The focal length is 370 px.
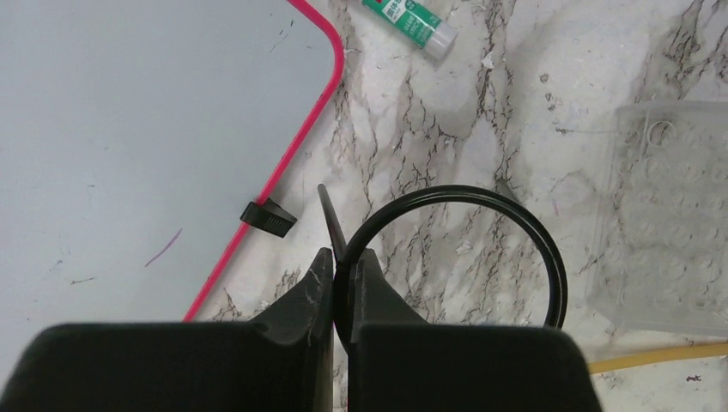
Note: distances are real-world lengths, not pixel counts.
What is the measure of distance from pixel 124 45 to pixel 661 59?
29.5 cm

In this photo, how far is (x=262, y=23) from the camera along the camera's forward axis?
0.577 feet

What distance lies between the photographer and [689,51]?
0.745 feet

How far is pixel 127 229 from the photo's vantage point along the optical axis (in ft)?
0.632

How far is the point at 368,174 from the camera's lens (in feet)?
0.827

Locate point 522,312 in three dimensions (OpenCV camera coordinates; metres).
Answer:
(0.107, 0.071, 0.257)

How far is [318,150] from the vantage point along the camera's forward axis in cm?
25.2

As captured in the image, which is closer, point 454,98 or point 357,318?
point 357,318

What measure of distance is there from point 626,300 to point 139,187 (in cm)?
30.7

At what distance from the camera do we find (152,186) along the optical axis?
0.617ft

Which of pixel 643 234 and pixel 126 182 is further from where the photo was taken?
pixel 643 234

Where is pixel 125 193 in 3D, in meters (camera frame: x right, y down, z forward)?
(-0.120, -0.008, 0.183)

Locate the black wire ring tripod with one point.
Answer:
(464, 190)

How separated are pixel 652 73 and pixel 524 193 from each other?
0.106 metres

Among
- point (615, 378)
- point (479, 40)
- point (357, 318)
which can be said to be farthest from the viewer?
point (615, 378)

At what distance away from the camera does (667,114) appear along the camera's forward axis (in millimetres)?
233

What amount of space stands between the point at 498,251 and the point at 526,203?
0.037 meters

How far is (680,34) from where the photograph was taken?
226 mm
